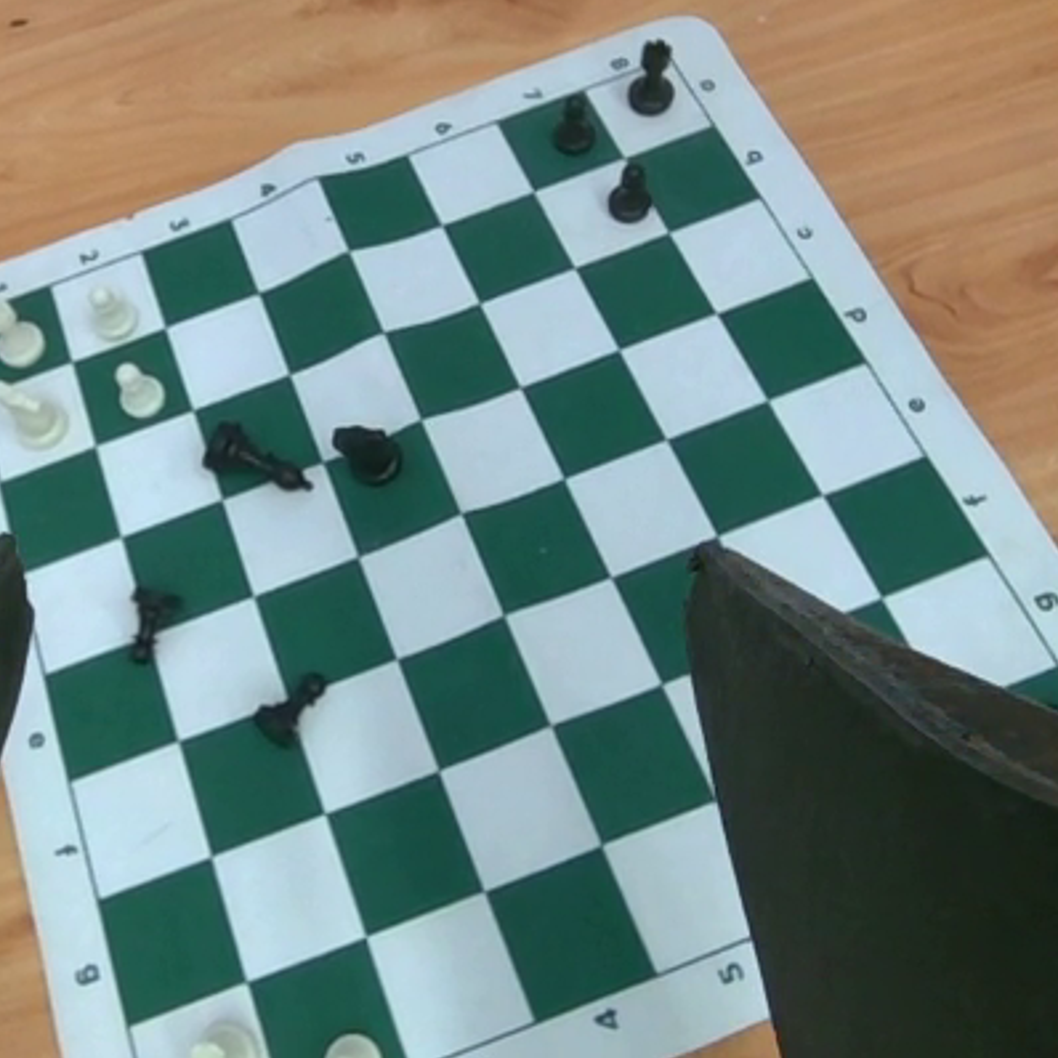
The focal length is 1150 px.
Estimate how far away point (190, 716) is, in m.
0.367
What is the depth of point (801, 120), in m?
0.433
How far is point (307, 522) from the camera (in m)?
0.390
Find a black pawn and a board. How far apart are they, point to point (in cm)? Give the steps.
Black pawn: pixel (655, 91), depth: about 43.8 cm
Board: pixel (434, 883), depth: about 33.7 cm
Offset in the image plane: about 27.8 cm
Depth offset = 43.8 - 33.7 = 10.1 cm
Straight-line distance = sqrt(offset in the image plane^2 + depth offset^2) = sqrt(27.8^2 + 10.1^2) = 29.6 cm
